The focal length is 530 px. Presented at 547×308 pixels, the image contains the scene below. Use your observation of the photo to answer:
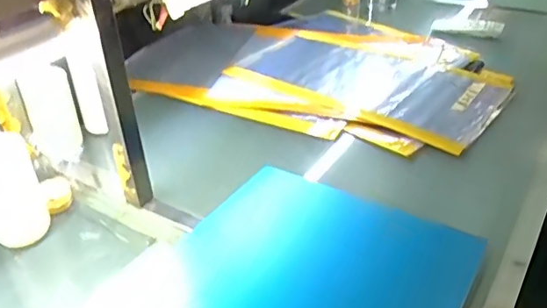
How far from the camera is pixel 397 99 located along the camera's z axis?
103.0cm

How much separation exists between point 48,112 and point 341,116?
0.522 m

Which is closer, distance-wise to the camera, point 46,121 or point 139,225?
point 139,225

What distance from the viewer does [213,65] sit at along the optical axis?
1.336m

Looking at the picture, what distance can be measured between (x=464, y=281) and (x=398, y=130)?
0.904ft

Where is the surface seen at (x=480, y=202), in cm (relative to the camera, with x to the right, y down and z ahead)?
(44.5, 10.4, 114.4)

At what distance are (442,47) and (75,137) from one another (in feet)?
2.692

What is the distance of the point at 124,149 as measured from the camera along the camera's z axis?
0.738m

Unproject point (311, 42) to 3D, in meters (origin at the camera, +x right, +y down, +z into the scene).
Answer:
(0.093, -0.275, 1.314)

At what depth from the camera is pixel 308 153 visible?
1.008m

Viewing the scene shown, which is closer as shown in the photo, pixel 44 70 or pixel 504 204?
pixel 44 70

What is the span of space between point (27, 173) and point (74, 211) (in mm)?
103

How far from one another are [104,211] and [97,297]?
143 mm

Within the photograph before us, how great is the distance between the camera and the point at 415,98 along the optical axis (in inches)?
39.28

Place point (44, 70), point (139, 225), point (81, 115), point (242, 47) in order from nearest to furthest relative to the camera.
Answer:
point (139, 225)
point (44, 70)
point (81, 115)
point (242, 47)

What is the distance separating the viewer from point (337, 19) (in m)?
1.500

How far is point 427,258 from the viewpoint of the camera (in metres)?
0.836

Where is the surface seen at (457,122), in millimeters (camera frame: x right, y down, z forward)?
(344, -59, 996)

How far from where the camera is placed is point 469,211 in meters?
1.160

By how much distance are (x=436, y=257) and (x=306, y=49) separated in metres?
0.662

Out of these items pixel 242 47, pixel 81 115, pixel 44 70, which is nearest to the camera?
pixel 44 70

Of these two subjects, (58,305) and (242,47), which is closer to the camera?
(58,305)

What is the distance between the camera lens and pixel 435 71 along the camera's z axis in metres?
1.172
